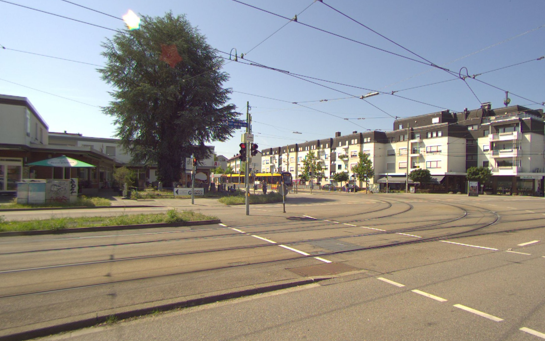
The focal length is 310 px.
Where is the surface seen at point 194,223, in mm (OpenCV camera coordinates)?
(-2700, 1771, 10718)

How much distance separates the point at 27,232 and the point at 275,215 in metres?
8.26

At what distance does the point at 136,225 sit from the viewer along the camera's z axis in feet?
32.5

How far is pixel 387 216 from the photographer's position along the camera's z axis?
541 inches

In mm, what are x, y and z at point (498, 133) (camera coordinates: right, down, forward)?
(38671, -6037, 53863)

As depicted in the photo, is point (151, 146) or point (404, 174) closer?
point (151, 146)

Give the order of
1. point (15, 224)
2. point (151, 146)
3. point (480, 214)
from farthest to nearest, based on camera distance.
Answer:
1. point (151, 146)
2. point (480, 214)
3. point (15, 224)

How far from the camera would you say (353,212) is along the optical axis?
49.8ft

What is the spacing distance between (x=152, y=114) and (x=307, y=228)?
2840 centimetres

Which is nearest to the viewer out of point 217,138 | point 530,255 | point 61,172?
point 530,255

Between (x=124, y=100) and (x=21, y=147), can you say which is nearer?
(x=21, y=147)

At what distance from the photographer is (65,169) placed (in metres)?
25.9

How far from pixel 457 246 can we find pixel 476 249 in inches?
14.8

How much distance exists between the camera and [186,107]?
32.5m

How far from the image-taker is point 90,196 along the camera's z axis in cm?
2177

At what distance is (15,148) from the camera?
23.4 meters

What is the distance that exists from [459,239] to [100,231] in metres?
10.1

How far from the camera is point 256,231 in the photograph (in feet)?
30.8

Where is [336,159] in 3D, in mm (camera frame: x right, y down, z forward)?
(15808, -2552, 76689)

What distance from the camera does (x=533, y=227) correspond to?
11326mm

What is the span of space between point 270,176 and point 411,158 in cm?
2971

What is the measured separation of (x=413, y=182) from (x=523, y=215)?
173 feet
